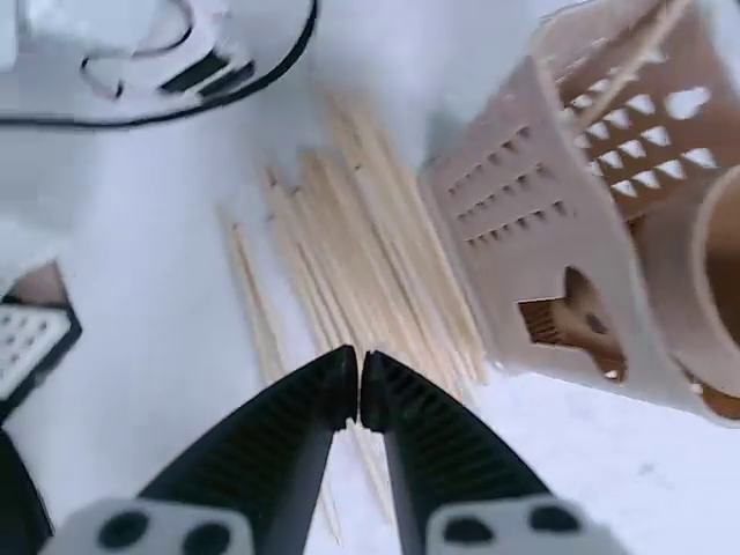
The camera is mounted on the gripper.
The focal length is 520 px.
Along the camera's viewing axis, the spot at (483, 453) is 9.5 cm out.
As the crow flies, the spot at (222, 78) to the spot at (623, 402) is 32.0 cm.
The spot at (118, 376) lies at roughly 28.0 cm from the camera.
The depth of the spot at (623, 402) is 33.7 cm.
